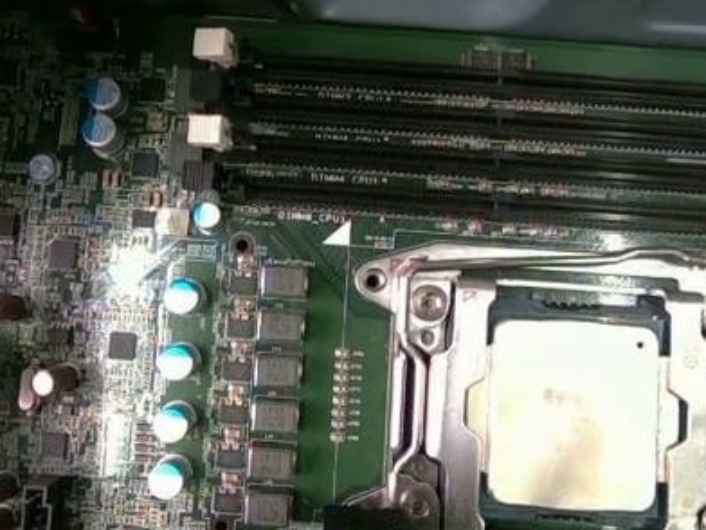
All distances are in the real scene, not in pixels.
Input: Any idea how far pixel x=541, y=137 is from pixel x=476, y=100?
Output: 0.018 m
Input: Estimate depth: pixel x=449, y=186.
Output: 0.174 m
Input: Give an estimate of the distance between pixel x=108, y=462 and pixel x=440, y=493.
Output: 0.077 m
Input: What's the spatial distance between pixel x=190, y=292 and pixel x=449, y=186?
Output: 0.067 m
Input: Depth of pixel x=190, y=292 from the viewer?
Output: 0.161 m
Input: Would you say pixel x=541, y=137 sits under 0.071 m away from the camera?
Output: no
